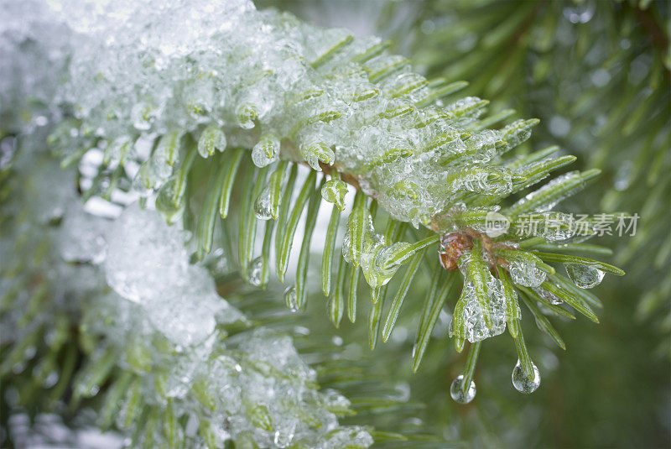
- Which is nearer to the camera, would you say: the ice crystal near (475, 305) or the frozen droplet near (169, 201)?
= ice crystal
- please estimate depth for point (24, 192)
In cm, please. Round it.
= 16
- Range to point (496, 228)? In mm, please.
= 120
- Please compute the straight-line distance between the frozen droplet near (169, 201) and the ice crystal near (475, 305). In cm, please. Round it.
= 5
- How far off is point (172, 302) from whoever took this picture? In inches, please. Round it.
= 6
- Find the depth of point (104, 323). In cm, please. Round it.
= 15
